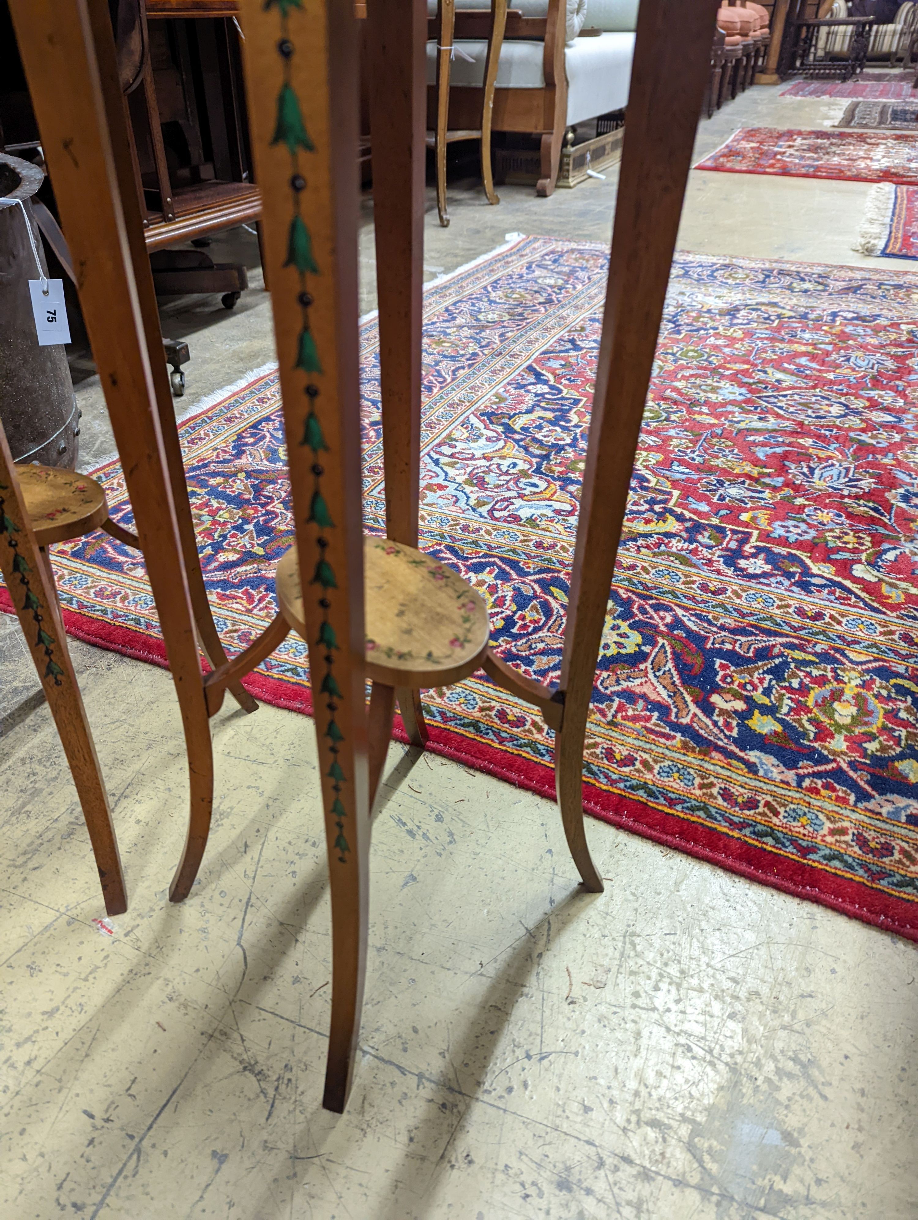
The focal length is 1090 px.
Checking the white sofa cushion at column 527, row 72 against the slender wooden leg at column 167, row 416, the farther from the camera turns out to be the white sofa cushion.
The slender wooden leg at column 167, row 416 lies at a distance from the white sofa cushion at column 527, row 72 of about 2.332 m.
